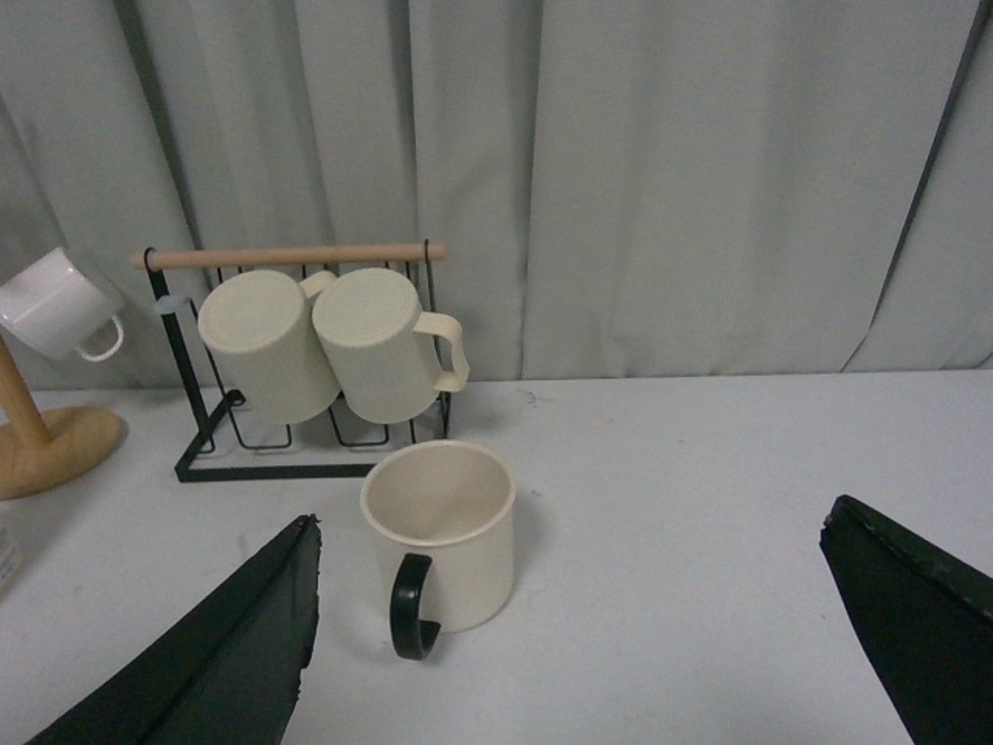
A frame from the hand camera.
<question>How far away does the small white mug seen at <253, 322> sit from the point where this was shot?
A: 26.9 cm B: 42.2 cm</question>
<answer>B</answer>
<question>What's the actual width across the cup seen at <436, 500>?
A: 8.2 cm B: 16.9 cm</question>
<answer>A</answer>
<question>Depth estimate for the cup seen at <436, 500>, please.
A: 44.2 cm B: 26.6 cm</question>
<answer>A</answer>
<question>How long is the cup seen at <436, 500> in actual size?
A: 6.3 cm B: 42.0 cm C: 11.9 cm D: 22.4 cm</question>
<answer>C</answer>
